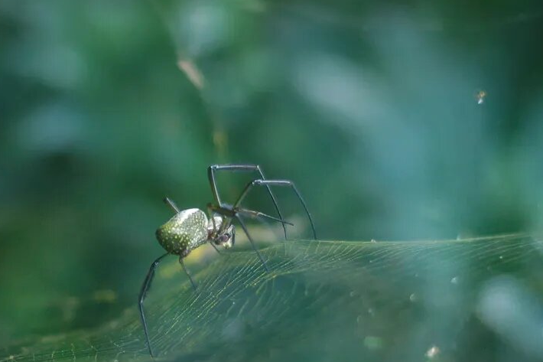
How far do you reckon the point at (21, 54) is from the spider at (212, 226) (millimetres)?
roughly 55 millimeters
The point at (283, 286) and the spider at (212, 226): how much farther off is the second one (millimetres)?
roughly 46 millimeters
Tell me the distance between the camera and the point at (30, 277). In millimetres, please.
roughly 187 millimeters
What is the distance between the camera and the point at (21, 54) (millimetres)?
roughly 190 millimeters
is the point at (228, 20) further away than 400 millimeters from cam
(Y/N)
N
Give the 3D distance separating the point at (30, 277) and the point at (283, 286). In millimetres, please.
roughly 75 millimeters
